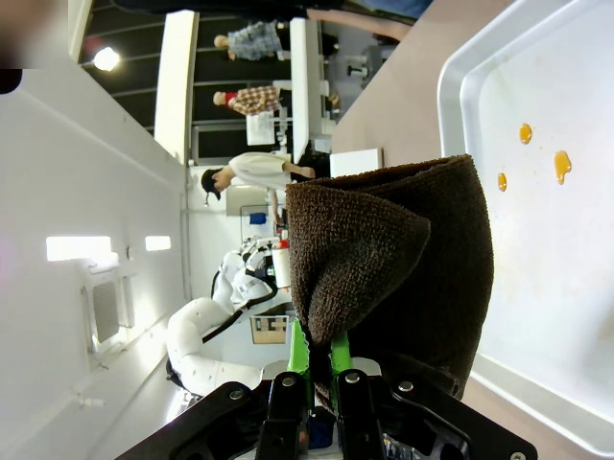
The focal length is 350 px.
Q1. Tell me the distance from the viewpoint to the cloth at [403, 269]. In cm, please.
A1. Maybe 11.6 cm.

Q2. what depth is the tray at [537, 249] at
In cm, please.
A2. Roughly 27.0 cm from the viewpoint.

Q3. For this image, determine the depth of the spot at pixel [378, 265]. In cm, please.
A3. It's roughly 11.5 cm from the lens.

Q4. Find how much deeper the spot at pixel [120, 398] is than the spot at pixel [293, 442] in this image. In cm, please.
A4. About 262.1 cm.

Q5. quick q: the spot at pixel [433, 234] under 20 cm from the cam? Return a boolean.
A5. True

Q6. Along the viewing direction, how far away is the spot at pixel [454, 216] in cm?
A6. Roughly 13.1 cm.

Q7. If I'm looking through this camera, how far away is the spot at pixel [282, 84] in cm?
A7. 512.4 cm or so.

